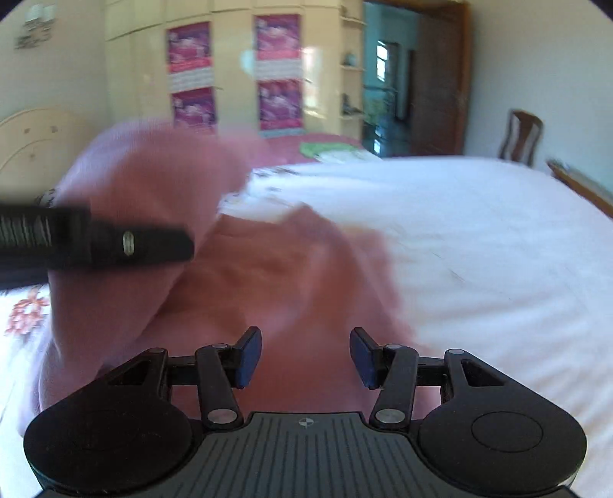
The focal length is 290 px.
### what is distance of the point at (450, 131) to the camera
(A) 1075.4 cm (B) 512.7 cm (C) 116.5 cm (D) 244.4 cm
(D)

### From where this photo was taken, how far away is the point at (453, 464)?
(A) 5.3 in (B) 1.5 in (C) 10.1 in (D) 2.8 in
(B)

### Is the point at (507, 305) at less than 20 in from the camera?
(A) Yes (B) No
(A)

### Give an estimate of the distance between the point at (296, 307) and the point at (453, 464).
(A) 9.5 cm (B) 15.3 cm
(B)

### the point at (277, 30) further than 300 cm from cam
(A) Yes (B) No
(B)

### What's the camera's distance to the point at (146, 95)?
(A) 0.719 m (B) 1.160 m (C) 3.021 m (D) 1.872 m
(D)

